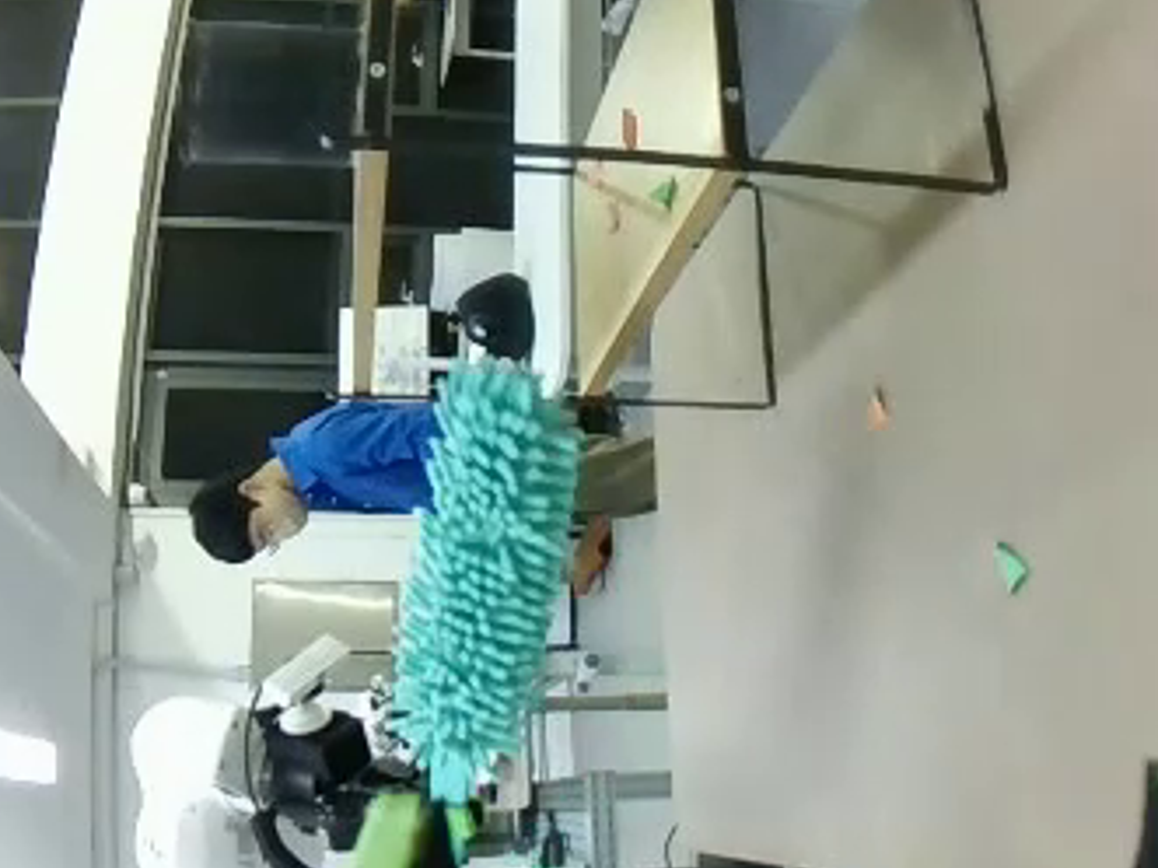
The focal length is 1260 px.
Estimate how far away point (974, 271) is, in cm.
70.2
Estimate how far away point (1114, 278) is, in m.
0.568
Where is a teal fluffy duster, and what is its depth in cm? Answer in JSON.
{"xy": [484, 589], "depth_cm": 78.0}
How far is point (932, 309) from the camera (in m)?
0.752
